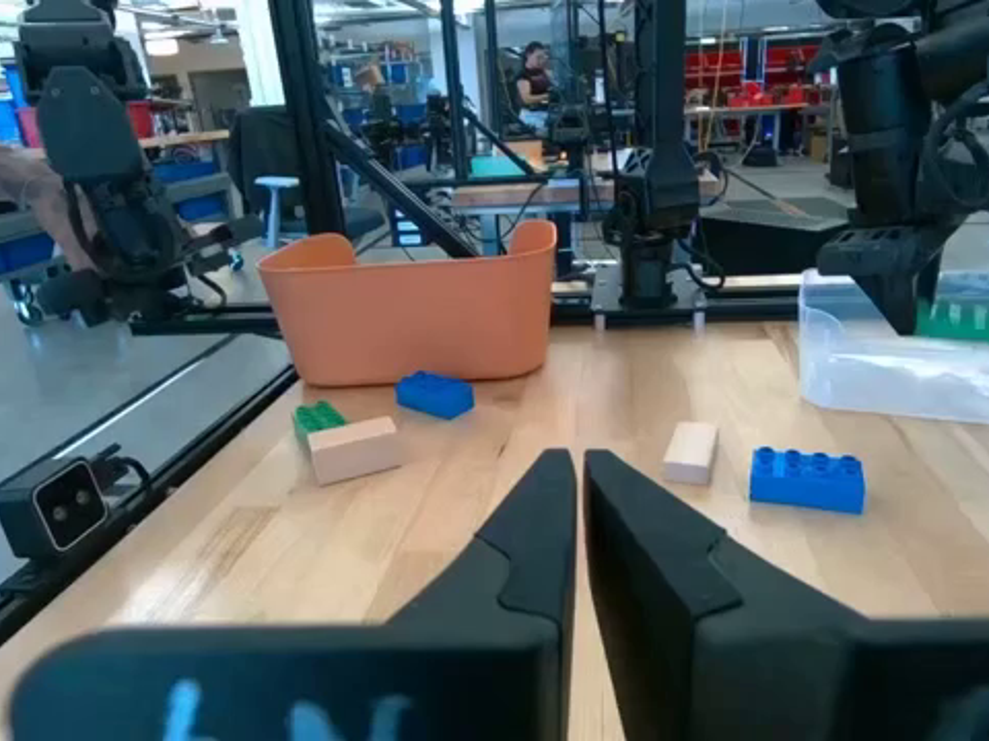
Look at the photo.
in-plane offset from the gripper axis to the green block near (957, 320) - 285 mm to the right, 73 mm down
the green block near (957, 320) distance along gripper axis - 335 mm
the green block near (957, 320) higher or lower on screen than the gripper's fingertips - higher
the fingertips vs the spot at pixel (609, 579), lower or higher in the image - higher
